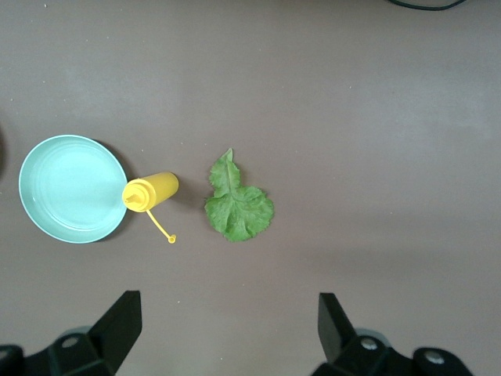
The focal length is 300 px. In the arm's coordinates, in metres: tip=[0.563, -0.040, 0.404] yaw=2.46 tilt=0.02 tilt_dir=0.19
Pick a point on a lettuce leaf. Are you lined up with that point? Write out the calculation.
Lettuce leaf: pixel (236, 205)
Spot straight below the gripper: (247, 194)
Error right in the picture: about -0.019 m
Error up in the picture: about -0.022 m
Picture right, in the arm's axes = (cos(yaw), sin(yaw)) = (cos(2.46), sin(2.46)) = (-0.777, 0.630)
Picture up, in the arm's axes = (-sin(yaw), cos(yaw)) = (-0.630, -0.777)
Move = error right * picture right + error up * picture up = -0.019 * (-0.777, 0.630) + (-0.022) * (-0.630, -0.777) = (0.029, 0.005) m
Goal = tip + move = (0.563, -0.040) + (0.029, 0.005) = (0.592, -0.035) m
Length of the move = sqrt(0.029^2 + 0.005^2) = 0.029 m
Lined up (within 0.02 m)? 0.029 >= 0.02, so no
